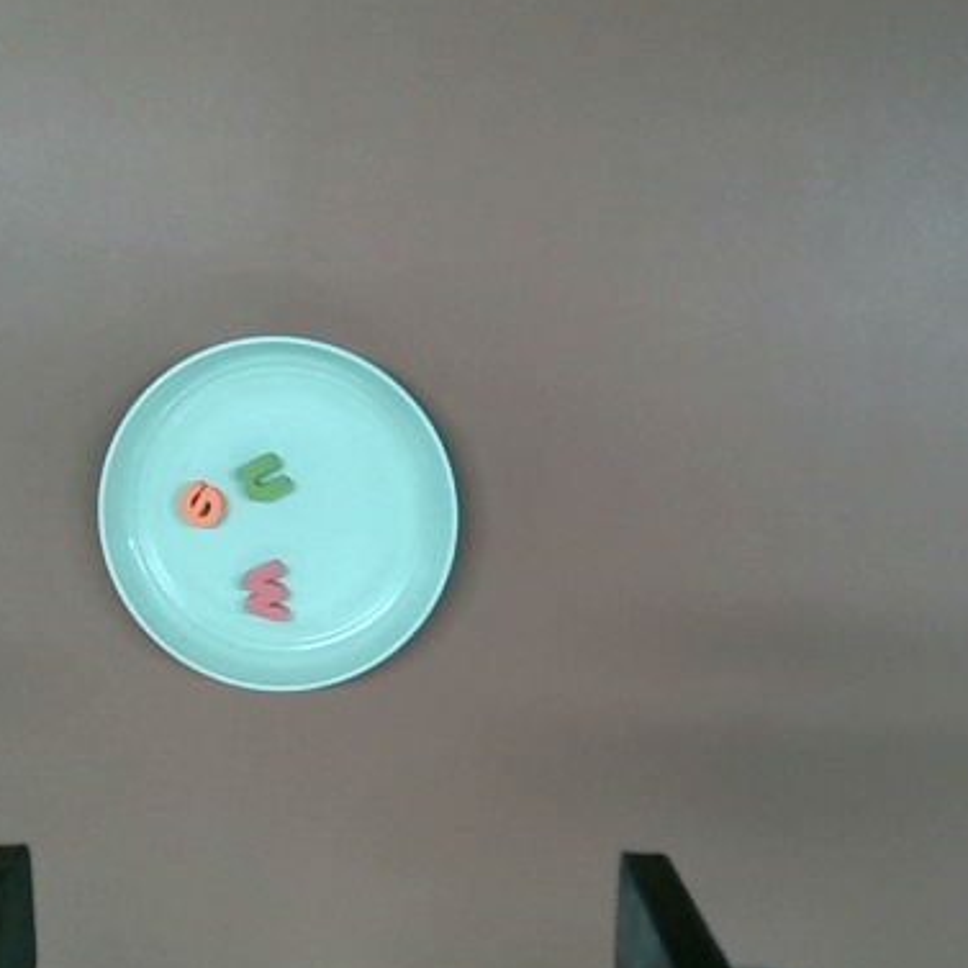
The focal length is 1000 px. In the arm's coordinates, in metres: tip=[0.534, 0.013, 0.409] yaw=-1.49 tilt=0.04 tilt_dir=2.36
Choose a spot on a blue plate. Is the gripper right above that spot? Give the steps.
Blue plate: at (368, 519)
Spot straight below the gripper: (394, 516)
Gap right in the image ≈ -0.014 m
Gap up in the image ≈ -0.002 m
Image right, in the arm's axes = (cos(yaw), sin(yaw)) = (cos(-1.49), sin(-1.49)) = (0.081, -0.997)
Image up, in the arm's axes = (-sin(yaw), cos(yaw)) = (0.997, 0.081)
Move = gap right × image right + gap up × image up = -0.014 × (0.081, -0.997) + (-0.002) × (0.997, 0.081) = (-0.003, 0.014) m
Goal = tip + move = (0.534, 0.013) + (-0.003, 0.014) = (0.531, 0.027) m
Distance to move = √((-0.003)² + 0.014²) = 0.014 m
Lined up (within 0.02 m)? 0.014 < 0.02, so yes
